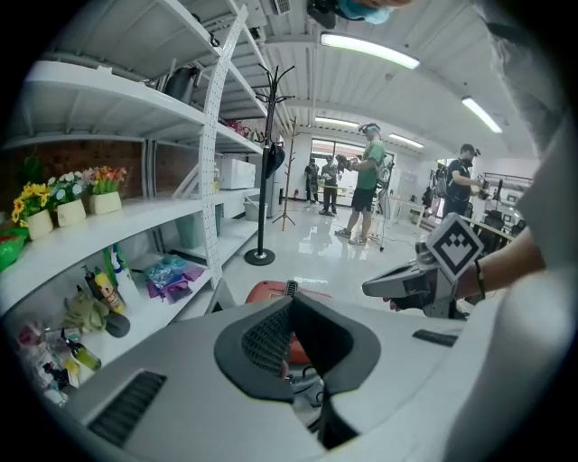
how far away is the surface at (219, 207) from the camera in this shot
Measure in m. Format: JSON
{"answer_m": 1.08}
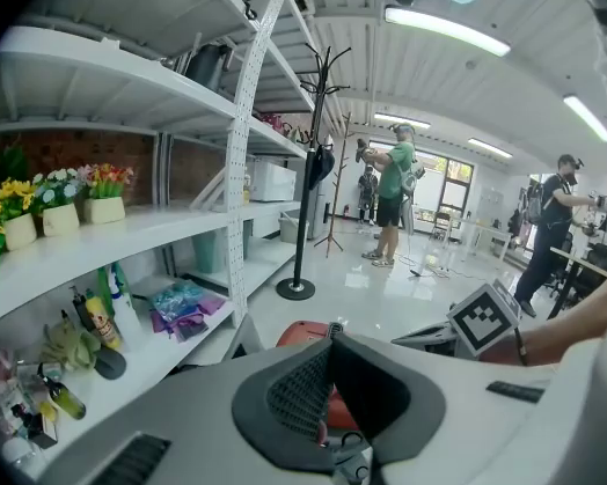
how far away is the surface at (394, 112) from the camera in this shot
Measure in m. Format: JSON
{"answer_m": 3.05}
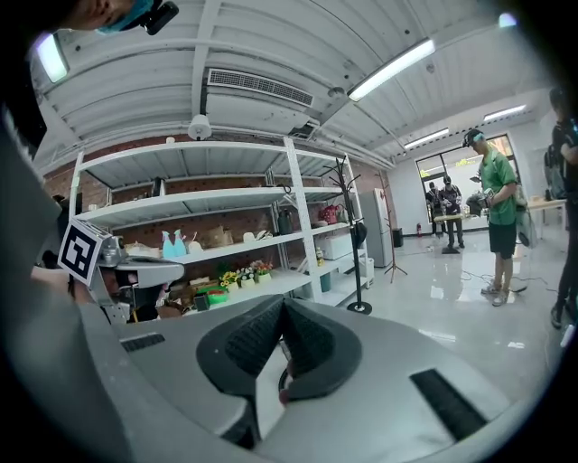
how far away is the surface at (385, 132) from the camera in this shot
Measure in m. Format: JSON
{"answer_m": 2.38}
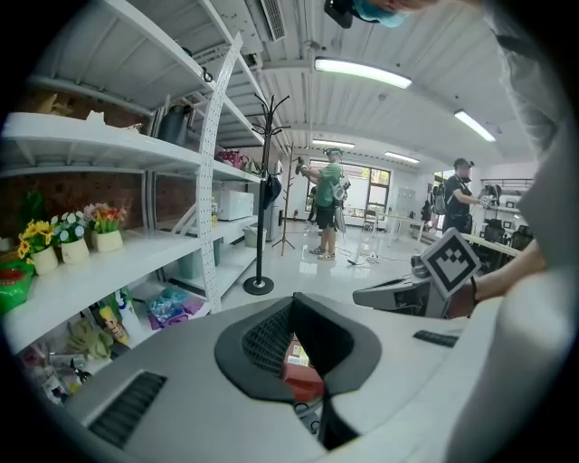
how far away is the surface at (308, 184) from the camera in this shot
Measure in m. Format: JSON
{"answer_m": 4.72}
